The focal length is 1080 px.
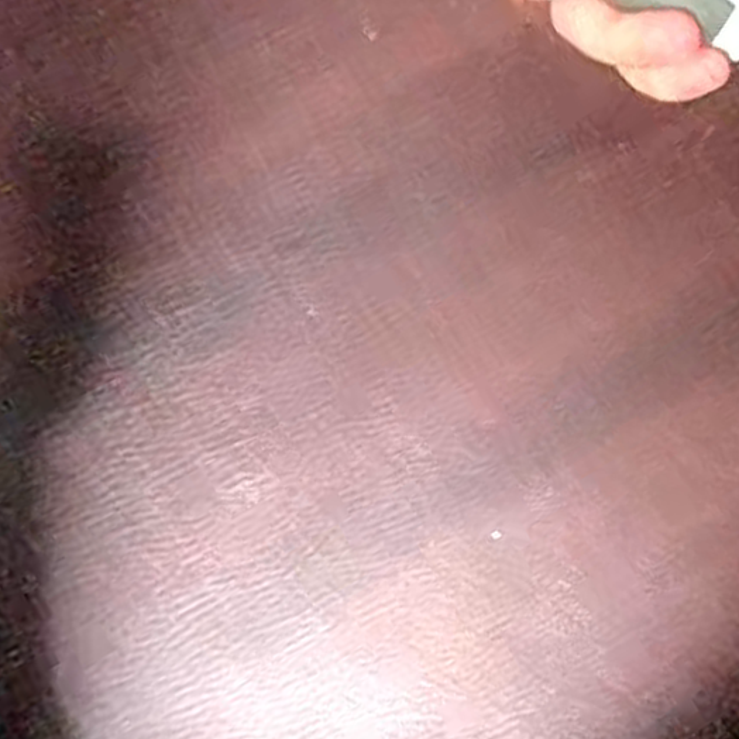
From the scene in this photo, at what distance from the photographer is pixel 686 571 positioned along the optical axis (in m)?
0.326

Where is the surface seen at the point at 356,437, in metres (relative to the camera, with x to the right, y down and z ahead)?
(-0.003, 0.021, 0.341)

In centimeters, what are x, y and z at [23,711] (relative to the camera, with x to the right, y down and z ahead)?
(-9.3, 9.3, 32.2)

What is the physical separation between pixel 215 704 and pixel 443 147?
0.183 m

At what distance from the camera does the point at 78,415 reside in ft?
1.137

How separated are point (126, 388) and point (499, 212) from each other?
0.128 m

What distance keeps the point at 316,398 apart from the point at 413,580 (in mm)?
63

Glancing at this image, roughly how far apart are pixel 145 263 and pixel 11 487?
3.03 inches

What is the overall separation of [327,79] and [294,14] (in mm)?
26

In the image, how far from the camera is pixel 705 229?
1.083ft

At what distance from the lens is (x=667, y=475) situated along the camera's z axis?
1.084ft

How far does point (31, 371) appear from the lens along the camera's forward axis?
13.69 inches

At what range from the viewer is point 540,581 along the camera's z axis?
0.331 metres

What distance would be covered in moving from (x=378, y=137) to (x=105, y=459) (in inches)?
5.16

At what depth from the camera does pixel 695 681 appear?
323 millimetres

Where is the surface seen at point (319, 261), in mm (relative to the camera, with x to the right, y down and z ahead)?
(-15, -35, 349)

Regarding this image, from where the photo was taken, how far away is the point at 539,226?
1.115 feet

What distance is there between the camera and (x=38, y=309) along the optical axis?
1.151ft
